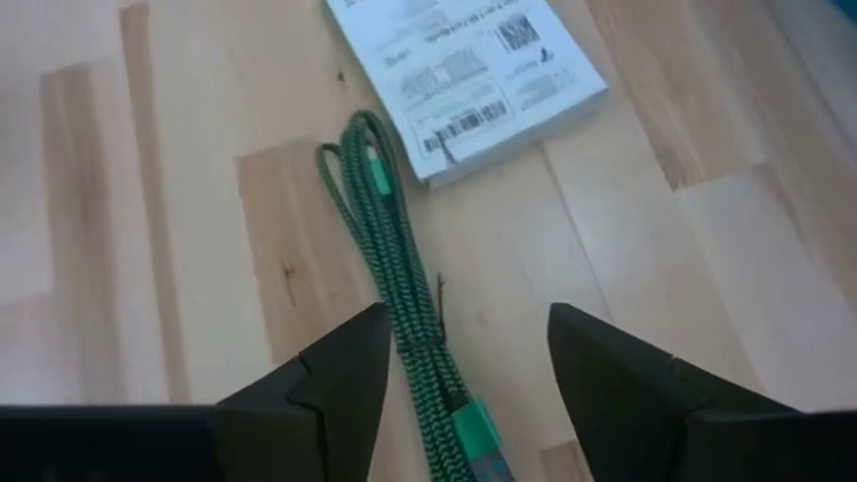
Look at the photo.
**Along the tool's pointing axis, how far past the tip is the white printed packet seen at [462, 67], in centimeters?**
10.0

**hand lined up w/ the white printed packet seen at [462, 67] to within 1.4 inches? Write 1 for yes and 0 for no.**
0

